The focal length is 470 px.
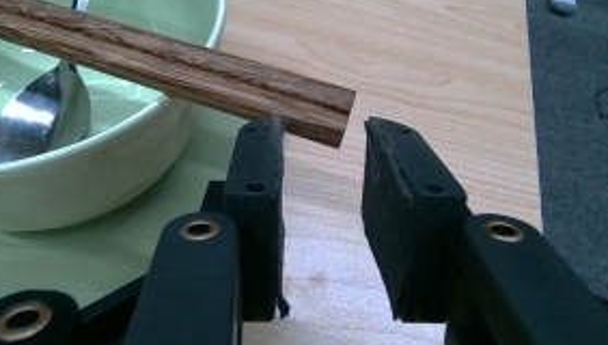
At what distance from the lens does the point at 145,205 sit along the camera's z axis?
0.165 meters

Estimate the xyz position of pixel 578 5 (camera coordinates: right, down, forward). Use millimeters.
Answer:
(844, -515, 1434)

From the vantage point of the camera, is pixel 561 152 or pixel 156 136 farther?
pixel 561 152

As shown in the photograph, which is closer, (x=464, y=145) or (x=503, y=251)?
(x=503, y=251)

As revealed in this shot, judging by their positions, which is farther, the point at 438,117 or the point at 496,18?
the point at 496,18

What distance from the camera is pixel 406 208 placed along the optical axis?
77mm

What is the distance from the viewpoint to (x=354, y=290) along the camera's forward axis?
16.2 cm

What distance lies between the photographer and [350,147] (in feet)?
0.646

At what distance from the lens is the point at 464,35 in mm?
249

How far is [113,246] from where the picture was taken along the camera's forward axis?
0.511ft

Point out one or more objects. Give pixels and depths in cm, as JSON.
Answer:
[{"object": "metal spoon", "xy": [37, 113], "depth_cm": 14.9}]

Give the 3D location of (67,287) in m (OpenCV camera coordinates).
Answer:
(-0.074, 0.036, 0.147)

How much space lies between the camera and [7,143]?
148 mm

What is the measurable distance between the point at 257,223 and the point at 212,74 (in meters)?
0.041

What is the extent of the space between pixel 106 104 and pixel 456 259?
0.526 feet

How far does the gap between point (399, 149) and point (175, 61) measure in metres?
0.059

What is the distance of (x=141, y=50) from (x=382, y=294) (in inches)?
4.31

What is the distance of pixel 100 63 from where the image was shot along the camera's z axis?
0.390 ft
